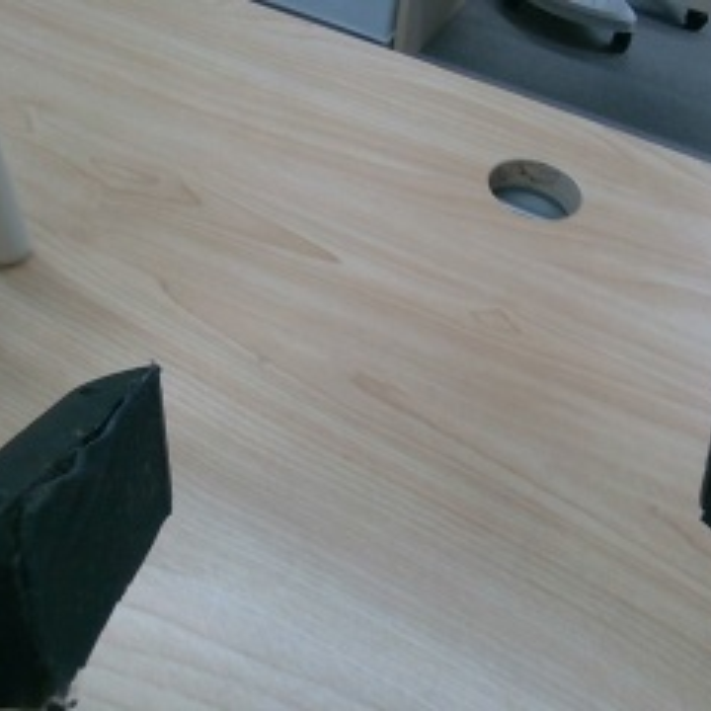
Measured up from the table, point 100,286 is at 0 mm.
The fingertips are 107 mm off the table.
